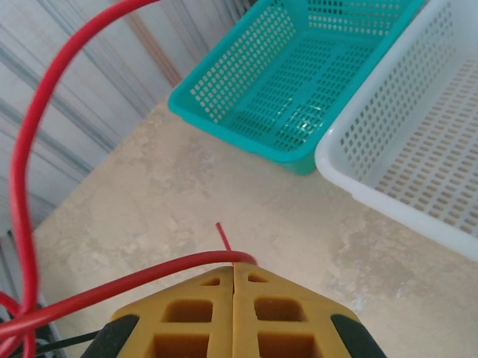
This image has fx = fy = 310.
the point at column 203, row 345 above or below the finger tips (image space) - Below.
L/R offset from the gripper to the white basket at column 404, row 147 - Right by 21.9 centimeters.
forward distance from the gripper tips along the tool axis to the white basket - 30.3 centimeters.
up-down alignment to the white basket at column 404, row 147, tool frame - Down by 8.4 centimeters.
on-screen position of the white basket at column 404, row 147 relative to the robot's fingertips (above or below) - Above.
